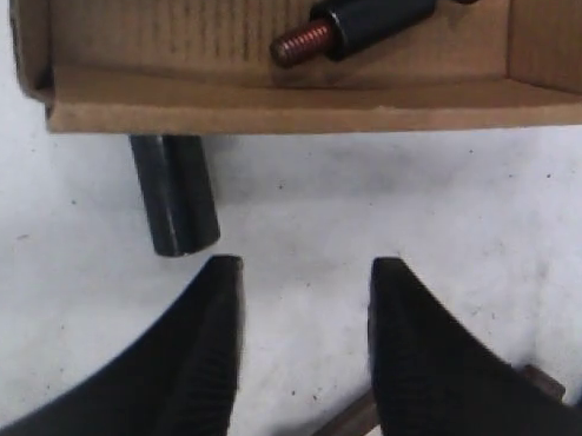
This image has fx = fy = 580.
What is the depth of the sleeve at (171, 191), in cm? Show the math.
Actual size ≈ 1.8 cm
Endpoints: (142, 198), (210, 183)
Apparent size = √((210 − 142)² + (198 − 183)²) = 70 px
Distance = focal length × actual size ÷ apparent size = 580 × 1.8 ÷ 70 = 14.9 cm
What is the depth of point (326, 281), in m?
0.185
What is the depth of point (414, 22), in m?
0.170
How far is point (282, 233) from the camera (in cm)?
17.7
